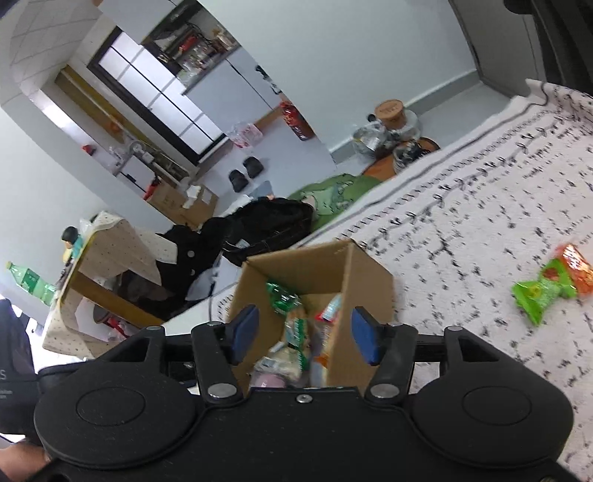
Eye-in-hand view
> What is the distance between the camera and pixel (328, 219) (metres)?
1.14 metres
> Please give distance of pixel (485, 284) from pixel (224, 40). (in metres)
2.45 metres
> Report the point-to-point distance between pixel (328, 219) and pixel (180, 23). (in metres)
2.41 metres
> Out of pixel (192, 125) and pixel (180, 23), which is closer in?
Pixel (180, 23)
> Let me know whether pixel (294, 154) is farther from the camera than 3 metres. (yes/no)
No
